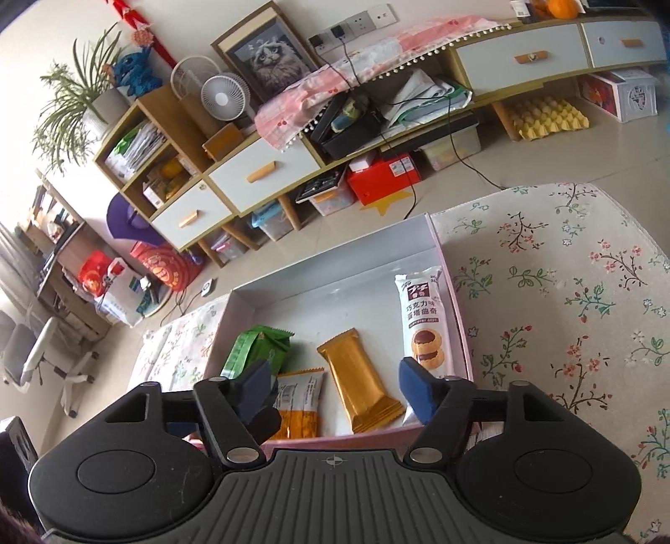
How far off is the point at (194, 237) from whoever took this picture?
1.216 m

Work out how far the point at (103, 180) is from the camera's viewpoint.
1.244 m

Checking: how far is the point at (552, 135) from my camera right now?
0.774 m

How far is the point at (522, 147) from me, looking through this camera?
0.813 m

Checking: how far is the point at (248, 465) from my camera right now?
0.054 m

